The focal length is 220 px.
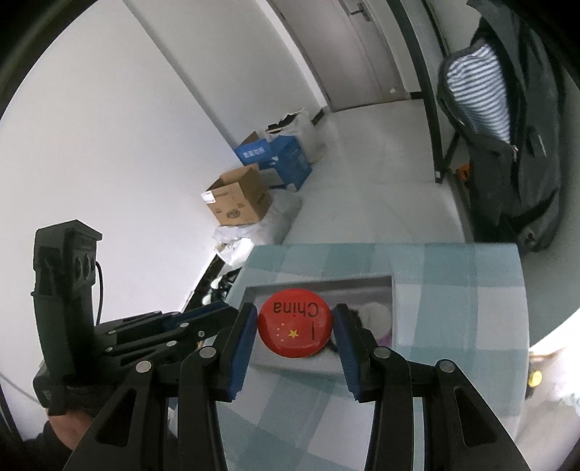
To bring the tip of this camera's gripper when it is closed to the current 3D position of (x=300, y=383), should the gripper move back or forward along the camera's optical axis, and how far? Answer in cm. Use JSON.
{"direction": "forward", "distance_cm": 9.8}

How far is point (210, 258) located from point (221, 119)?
32.70 inches

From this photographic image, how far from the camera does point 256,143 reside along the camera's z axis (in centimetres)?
110.7

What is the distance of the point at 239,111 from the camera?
121.4cm

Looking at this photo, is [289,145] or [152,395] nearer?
[152,395]

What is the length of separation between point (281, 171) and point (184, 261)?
0.709 metres

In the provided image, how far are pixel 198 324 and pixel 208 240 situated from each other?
1.056m

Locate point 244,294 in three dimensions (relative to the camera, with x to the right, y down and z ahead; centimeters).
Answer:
(-6.5, 5.4, 27.4)

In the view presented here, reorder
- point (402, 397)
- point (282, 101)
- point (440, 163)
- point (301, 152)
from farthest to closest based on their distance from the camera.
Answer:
point (282, 101) > point (301, 152) > point (440, 163) > point (402, 397)

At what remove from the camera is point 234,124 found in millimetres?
1201

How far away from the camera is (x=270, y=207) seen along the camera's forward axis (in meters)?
1.066

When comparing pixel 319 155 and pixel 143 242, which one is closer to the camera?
pixel 143 242

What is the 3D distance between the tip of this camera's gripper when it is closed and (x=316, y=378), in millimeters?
144

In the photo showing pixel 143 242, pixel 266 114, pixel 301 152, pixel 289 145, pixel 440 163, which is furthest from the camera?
pixel 266 114

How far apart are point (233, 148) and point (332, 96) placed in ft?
4.755

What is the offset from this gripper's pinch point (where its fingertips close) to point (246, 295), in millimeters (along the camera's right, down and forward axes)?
(-64, 20, 147)

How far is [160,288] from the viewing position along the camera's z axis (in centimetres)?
91.5

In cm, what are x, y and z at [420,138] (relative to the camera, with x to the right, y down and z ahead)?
(78.4, -70.8, 111.8)

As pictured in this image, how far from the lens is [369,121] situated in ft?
5.134

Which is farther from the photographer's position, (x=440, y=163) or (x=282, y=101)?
(x=282, y=101)

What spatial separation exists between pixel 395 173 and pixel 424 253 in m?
0.931

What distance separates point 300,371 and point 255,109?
160.9cm

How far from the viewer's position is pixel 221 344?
83mm

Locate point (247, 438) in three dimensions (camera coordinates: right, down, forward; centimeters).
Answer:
(-6.0, 22.9, 19.7)

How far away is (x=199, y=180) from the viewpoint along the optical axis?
3.410ft

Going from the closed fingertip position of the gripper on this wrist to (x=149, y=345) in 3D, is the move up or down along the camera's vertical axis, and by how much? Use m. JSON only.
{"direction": "down", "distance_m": 0.023}

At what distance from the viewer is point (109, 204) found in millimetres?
687
